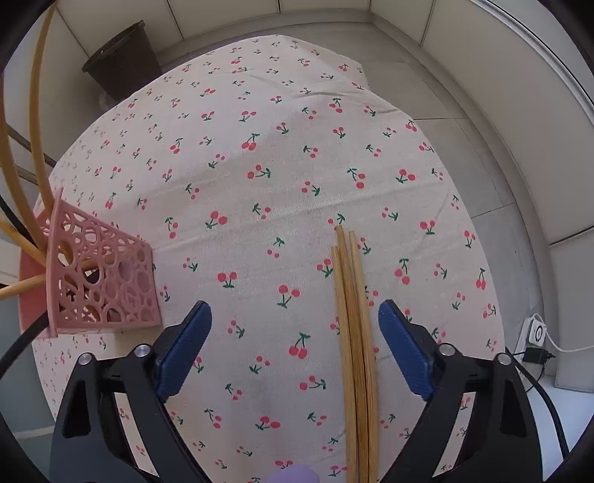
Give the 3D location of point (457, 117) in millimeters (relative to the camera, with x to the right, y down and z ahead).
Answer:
(492, -382, 493)

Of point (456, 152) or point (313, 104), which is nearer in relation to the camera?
point (313, 104)

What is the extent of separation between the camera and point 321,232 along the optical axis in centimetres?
15.6

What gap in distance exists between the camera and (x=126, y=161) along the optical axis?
0.590 ft

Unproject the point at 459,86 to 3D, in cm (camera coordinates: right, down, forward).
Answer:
(50.2, -48.4, 44.8)

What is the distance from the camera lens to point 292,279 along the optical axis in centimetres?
15.0

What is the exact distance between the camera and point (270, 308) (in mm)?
146

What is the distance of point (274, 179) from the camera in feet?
0.541

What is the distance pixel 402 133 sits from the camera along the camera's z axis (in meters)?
0.177

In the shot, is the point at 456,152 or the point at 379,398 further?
the point at 456,152

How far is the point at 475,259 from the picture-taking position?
144 mm

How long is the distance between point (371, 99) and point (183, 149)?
184 millimetres

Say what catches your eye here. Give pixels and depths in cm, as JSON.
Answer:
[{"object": "cherry-print tablecloth", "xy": [297, 156], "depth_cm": 16.9}]

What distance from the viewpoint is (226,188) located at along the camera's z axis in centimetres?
16.5

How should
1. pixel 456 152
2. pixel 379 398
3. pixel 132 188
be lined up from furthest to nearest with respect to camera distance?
pixel 456 152, pixel 132 188, pixel 379 398

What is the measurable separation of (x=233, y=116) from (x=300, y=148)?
2.86 inches

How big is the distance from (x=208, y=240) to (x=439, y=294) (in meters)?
0.173

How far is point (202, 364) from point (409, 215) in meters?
0.187
